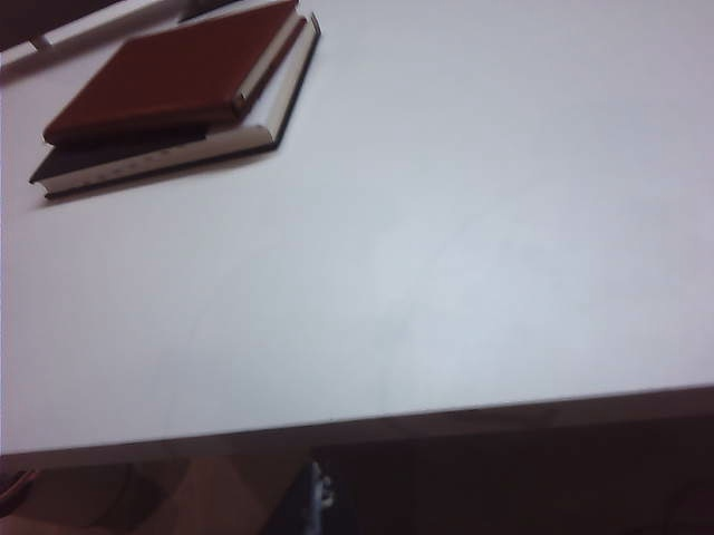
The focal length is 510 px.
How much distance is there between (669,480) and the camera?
79.0cm

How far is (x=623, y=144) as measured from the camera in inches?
10.40

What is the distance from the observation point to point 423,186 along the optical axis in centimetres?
29.8

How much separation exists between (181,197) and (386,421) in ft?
0.84

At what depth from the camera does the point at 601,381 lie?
191 millimetres

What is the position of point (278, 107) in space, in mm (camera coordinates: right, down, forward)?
(-66, -123, 394)

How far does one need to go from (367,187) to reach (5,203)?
39.9 centimetres

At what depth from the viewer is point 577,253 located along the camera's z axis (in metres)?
0.23

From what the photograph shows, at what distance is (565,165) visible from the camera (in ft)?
0.88

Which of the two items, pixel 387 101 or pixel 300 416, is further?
pixel 387 101

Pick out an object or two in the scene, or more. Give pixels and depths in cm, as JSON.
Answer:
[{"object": "black book", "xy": [145, 158], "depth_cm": 41.1}, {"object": "red book", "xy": [167, 73], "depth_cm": 43.4}]

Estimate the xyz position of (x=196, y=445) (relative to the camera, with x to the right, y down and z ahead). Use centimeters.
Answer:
(-8.0, 8.6, 24.3)

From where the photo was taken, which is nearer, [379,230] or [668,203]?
[668,203]

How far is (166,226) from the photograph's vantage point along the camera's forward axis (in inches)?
14.53

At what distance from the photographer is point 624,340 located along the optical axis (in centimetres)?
19.8

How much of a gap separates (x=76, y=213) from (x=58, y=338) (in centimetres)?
14.4

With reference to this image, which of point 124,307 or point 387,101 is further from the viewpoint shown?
point 387,101

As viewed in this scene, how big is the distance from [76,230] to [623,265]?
396mm
